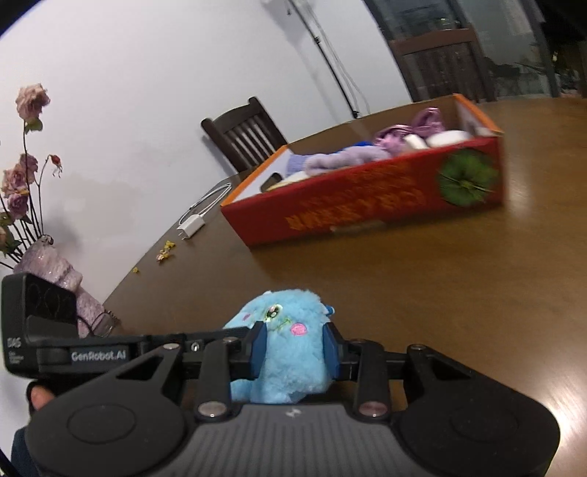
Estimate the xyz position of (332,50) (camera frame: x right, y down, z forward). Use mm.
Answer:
(257, -1417, 1372)

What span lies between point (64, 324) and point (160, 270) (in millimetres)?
379

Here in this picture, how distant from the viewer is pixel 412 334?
0.16 meters

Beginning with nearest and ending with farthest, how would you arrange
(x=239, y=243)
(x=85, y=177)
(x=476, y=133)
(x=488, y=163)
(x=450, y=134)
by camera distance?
(x=488, y=163)
(x=476, y=133)
(x=450, y=134)
(x=239, y=243)
(x=85, y=177)

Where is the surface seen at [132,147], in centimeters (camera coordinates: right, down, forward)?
(-49.6, -36.6, 67.8)

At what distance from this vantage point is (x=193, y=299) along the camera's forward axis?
347 millimetres

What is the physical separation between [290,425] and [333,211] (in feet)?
0.81

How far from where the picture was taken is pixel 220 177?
3.176ft

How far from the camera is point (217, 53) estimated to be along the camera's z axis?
3.091 ft

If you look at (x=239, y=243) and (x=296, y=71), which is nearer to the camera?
(x=239, y=243)

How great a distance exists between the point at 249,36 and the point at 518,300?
5.509 ft

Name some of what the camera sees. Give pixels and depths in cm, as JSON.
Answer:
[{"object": "dark chair", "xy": [243, 133], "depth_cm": 99.9}, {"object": "box", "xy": [367, 205], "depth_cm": 25.6}]

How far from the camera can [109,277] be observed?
0.62 meters

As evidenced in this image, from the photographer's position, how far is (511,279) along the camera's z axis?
146 mm

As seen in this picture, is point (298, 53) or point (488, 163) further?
point (298, 53)

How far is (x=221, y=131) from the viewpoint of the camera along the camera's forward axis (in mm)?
869

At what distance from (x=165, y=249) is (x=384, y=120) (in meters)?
0.53

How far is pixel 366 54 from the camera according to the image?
1.34 metres
